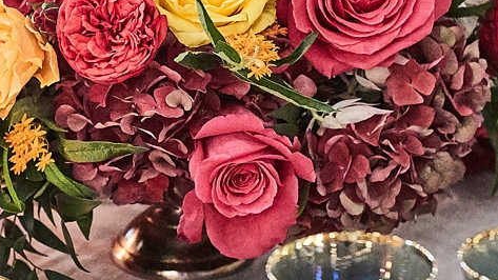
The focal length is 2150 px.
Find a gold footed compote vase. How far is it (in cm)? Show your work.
Position in the image: (168, 248)
Opposite edges: (121, 232), (236, 271)
Span in pixels = sqrt((236 - 121)^2 + (271 - 232)^2) = 121 px
Actual span: about 7.9 cm
Distance from the camera = focal length * actual span / span in pixels = 2150 * 7.9 / 121 = 140.4 cm
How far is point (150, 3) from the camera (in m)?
1.209
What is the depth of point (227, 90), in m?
1.235
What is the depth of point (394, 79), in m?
1.243
